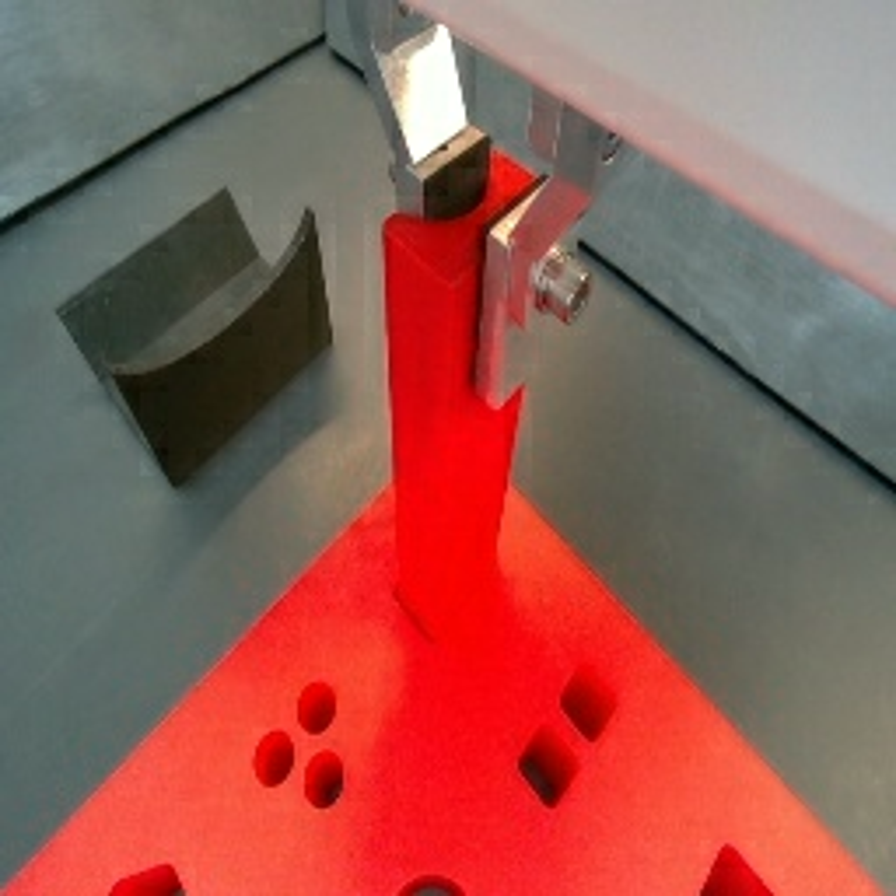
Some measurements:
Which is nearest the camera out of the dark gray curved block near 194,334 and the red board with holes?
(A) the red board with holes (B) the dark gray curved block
A
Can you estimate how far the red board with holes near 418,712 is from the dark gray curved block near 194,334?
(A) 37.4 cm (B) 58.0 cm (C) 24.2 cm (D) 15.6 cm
C
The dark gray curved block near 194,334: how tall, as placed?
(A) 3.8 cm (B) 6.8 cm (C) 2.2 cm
B
